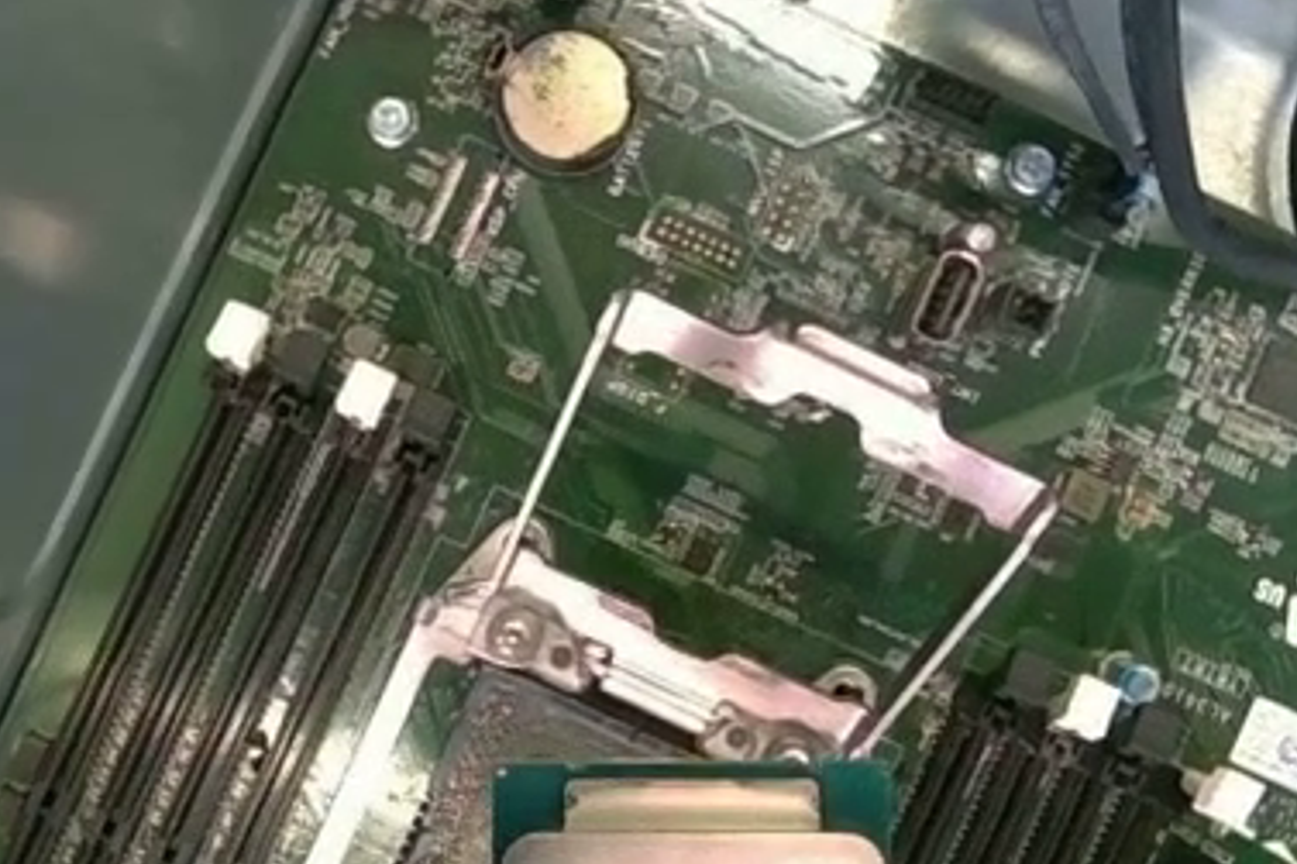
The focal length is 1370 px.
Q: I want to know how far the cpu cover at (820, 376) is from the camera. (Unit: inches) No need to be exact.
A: 8 inches
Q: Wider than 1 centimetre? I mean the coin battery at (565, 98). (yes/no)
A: Yes
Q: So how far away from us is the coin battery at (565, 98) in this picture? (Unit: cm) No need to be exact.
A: 21 centimetres
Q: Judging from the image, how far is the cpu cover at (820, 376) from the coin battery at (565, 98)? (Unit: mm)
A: 58 millimetres
